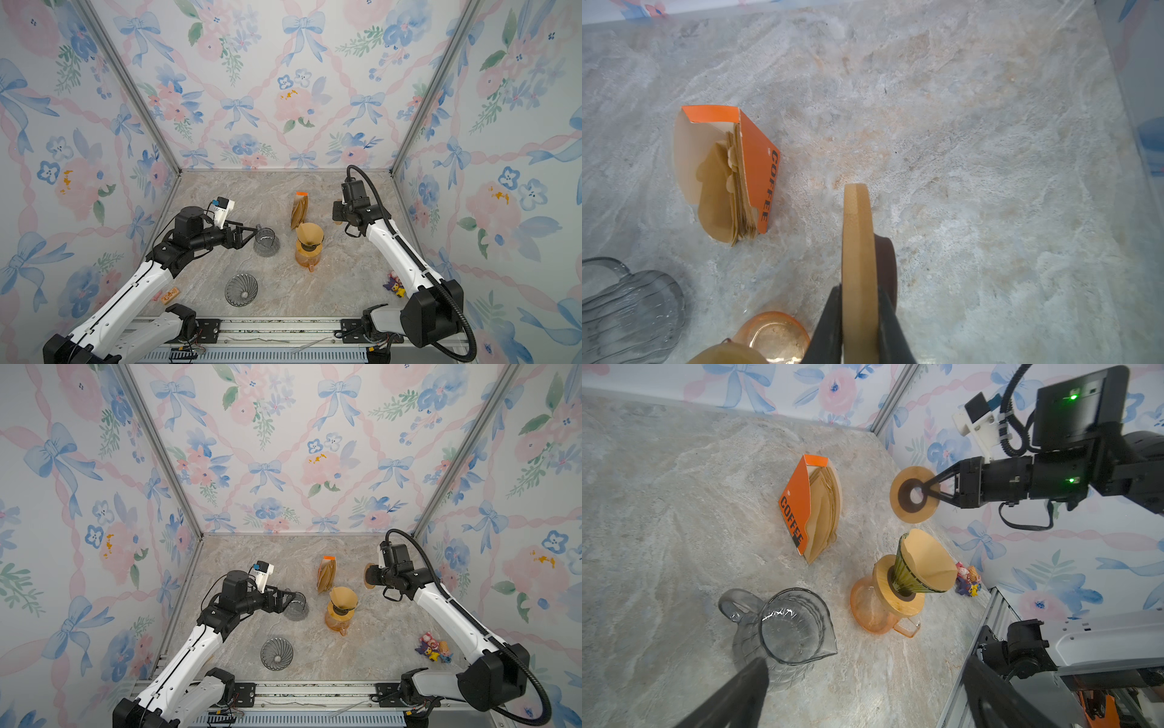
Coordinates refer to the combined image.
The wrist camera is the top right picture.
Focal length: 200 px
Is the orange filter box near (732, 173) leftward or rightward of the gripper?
left
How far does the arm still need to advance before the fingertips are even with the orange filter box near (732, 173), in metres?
0.125
